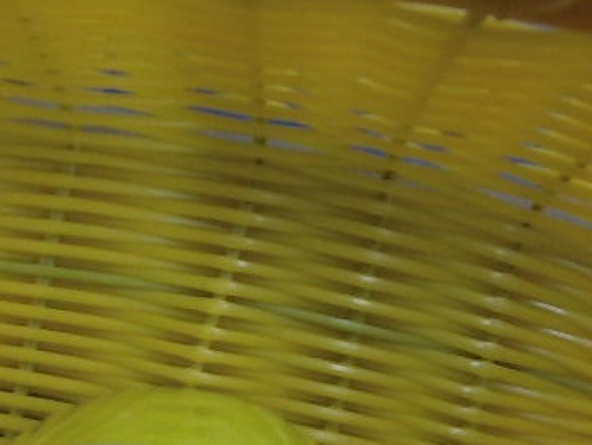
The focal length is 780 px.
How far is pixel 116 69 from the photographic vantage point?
163 millimetres

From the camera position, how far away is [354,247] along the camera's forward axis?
17.9cm

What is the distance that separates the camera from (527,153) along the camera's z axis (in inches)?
6.42

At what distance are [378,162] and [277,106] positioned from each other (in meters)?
0.027

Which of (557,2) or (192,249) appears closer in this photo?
(557,2)

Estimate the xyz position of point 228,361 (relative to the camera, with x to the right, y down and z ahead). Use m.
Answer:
(-0.016, 0.032, 0.178)

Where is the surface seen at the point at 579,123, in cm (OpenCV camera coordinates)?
(5.5, -1.9, 15.1)

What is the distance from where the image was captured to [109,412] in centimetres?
15.4

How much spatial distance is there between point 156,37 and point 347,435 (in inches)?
3.78

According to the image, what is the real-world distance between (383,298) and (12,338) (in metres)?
0.089

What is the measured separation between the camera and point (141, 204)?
18.4 cm

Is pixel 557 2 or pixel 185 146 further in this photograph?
pixel 185 146

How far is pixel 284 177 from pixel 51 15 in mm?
61

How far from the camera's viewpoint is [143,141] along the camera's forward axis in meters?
0.183

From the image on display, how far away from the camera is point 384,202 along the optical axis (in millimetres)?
179

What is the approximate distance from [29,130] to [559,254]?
4.98 inches

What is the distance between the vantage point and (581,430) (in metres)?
0.174

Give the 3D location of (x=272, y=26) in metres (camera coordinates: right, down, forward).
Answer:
(-0.004, -0.035, 0.142)

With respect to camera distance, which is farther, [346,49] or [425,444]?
[425,444]

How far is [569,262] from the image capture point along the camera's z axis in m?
0.176

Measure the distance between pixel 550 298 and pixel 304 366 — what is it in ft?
0.193
